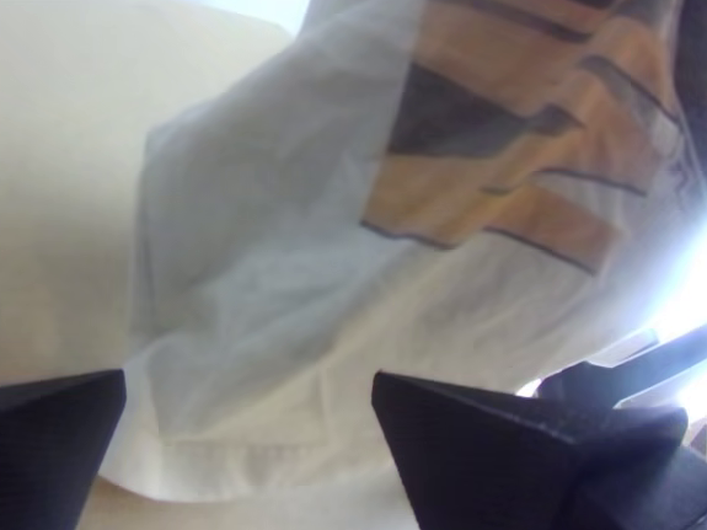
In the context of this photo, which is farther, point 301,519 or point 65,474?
point 301,519

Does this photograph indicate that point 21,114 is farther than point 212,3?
No

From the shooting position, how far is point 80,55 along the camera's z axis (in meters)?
0.279

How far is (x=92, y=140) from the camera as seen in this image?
0.248m

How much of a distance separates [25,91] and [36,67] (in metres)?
0.036

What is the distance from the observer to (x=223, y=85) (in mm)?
407

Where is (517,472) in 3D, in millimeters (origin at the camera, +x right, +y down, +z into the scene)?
(29, 33, 60)

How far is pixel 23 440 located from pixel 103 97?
31.3 cm

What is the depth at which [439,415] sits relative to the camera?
83 millimetres

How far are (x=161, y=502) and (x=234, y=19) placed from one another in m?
0.611

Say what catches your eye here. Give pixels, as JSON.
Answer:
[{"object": "hanging cloth", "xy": [264, 304]}]

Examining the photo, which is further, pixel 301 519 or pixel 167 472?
pixel 301 519

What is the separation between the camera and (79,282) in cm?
19.5

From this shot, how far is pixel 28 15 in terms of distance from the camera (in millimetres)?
255

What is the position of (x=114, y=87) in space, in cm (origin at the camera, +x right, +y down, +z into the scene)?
(-19.0, -15.2, 29.0)

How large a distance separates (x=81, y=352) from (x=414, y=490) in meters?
0.176

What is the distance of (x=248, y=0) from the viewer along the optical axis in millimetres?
718

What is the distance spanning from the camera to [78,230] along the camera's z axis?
209mm
